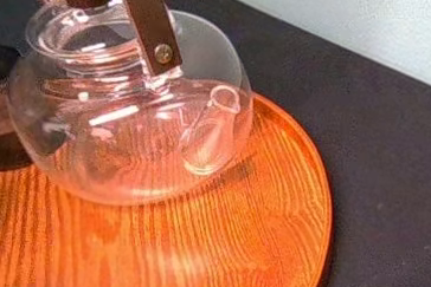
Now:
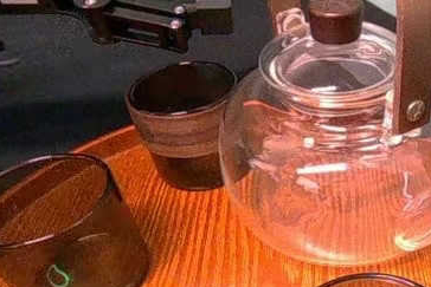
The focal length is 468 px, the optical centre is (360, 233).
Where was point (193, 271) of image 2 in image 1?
[18, 236]
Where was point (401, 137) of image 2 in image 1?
[165, 79]
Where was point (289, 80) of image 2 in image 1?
[59, 46]
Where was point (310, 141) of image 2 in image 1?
[85, 95]
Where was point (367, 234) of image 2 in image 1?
[162, 168]
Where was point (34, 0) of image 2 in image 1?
out of view
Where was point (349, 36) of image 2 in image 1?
out of view
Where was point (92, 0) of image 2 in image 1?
out of view
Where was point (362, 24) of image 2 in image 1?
out of view
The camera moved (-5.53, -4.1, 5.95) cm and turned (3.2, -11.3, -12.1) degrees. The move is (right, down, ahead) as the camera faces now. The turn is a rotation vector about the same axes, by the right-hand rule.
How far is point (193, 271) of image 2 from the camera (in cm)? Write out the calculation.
Same point in image 1: (18, 236)
Lens distortion: too large to triangulate
Depth ≈ 26.4 cm
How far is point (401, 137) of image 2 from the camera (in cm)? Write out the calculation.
Same point in image 1: (165, 79)
Lens distortion: small
Corrected for the turn = (165, 79) rotated by (-3.2, 11.3, 12.1) degrees = (299, 89)
Disparity in x = 299 - 401 = -102 px
Pixels from centre = 299 - 360 = -61 px
Depth = (focal length * move right - pixels from centre * move ahead) / disparity = (468 * (-5.53) - (-61) * 5.95) / (-102) = (-2588.04 - (-362.95)) / (-102) = -2225.09 / (-102) = 21.8 cm
